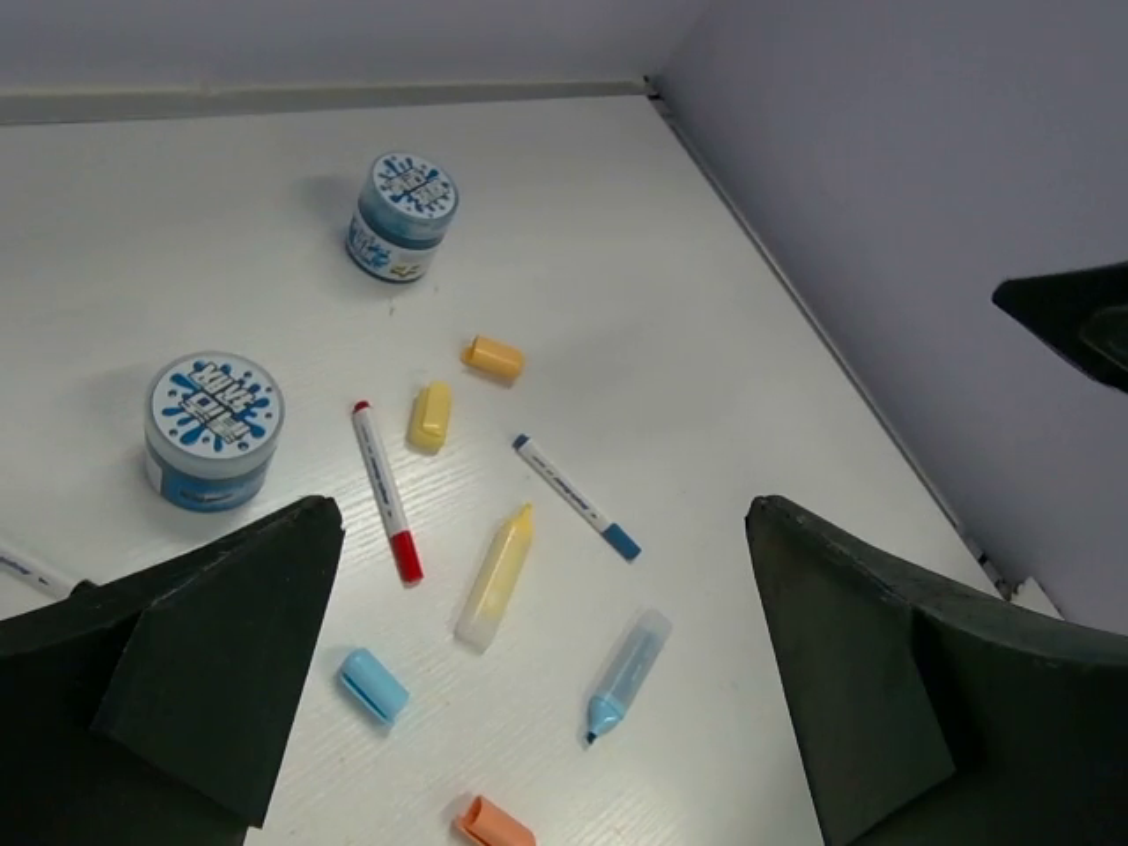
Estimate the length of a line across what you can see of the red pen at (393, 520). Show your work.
Actual span: about 12.2 cm
Opposite edges: (357, 404), (414, 584)
Apparent span = sqrt((414 - 357)^2 + (584 - 404)^2) = 189 px
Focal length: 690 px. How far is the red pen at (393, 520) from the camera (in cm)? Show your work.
Depth = focal length * actual span / apparent span = 690 * 12.2 / 189 = 44.5 cm
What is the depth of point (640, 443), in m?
0.564
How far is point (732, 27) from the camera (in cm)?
79.0
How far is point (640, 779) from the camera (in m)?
0.436
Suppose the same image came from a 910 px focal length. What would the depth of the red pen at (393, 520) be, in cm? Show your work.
Depth = focal length * actual span / apparent span = 910 * 12.2 / 189 = 58.7 cm
